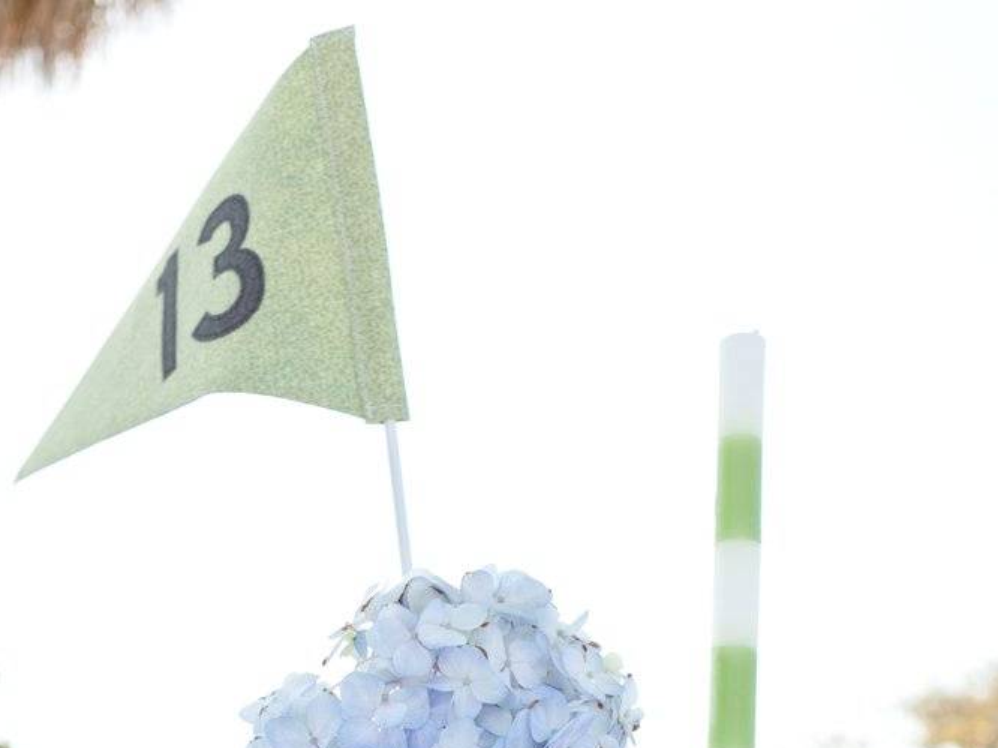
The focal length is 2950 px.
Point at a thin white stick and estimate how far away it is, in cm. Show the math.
Pixel: (399, 498)
Edge pixels: (390, 421), (406, 574)
Span in the image = sqrt((406 - 390)**2 + (574 - 421)**2) = 154 px
Actual span ~ 6.2 cm
Depth = focal length * actual span / span in the image = 2950 * 6.2 / 154 = 118.8 cm
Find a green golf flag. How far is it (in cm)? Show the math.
Pixel: (261, 276)
Edge pixels: (27, 474), (351, 29)
Span in the image = sqrt((351 - 27)**2 + (474 - 29)**2) = 550 px
Actual span ~ 24.1 cm
Depth = focal length * actual span / span in the image = 2950 * 24.1 / 550 = 129.3 cm
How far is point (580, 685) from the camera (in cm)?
107.4
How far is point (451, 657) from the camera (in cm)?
106.2
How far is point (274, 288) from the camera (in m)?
1.283
